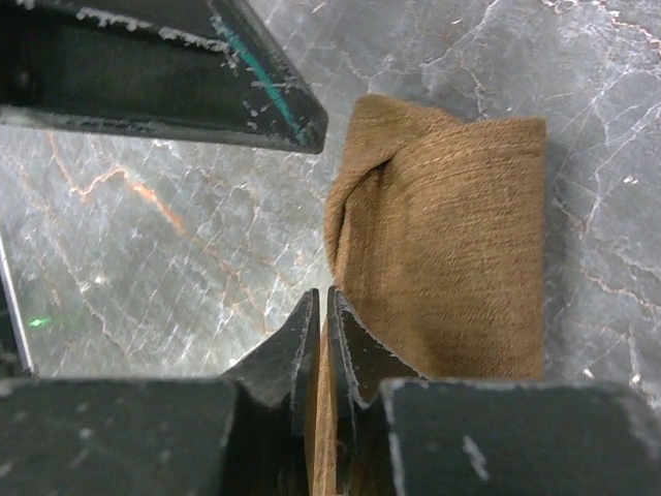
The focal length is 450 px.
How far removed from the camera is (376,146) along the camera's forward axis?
0.156 m

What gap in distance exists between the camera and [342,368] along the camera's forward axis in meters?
0.084

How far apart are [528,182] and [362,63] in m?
0.101

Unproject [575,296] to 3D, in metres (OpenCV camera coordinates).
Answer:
(0.079, 0.016, 0.144)

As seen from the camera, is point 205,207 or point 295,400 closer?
point 295,400

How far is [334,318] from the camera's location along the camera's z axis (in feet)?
0.383

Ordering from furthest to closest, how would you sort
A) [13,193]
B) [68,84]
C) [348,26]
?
[13,193] → [348,26] → [68,84]

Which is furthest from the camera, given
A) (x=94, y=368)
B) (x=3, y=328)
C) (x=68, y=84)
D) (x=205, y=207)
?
(x=3, y=328)

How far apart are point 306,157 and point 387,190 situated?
6.4 centimetres

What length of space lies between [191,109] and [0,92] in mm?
40

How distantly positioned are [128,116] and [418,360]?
0.111 m

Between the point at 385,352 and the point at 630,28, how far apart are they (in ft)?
0.447

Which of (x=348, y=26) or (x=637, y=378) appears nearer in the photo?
(x=637, y=378)

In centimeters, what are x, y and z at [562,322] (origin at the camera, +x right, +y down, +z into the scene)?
(7.6, 2.4, 14.5)

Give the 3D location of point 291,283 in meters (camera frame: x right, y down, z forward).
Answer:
(-0.017, 0.016, 0.203)

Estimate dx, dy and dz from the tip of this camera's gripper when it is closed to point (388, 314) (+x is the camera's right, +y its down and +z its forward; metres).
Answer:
(0.023, 0.006, 0.007)

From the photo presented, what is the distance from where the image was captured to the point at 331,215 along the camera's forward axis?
0.528ft

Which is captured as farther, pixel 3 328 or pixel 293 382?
pixel 3 328

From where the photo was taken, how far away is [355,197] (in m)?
0.157

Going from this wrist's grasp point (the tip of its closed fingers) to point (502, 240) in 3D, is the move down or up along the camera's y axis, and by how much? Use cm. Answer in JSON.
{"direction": "up", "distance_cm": 1.9}

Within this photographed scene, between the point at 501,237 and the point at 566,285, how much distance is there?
3.7 centimetres

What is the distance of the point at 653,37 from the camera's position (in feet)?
0.461

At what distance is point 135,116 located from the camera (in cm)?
10.8

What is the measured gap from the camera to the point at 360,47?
0.646 ft

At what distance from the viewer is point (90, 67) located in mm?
101

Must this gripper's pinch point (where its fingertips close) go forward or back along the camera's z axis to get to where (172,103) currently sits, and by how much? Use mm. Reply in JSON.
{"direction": "back", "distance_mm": 37}

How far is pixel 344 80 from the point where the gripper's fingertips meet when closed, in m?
0.105
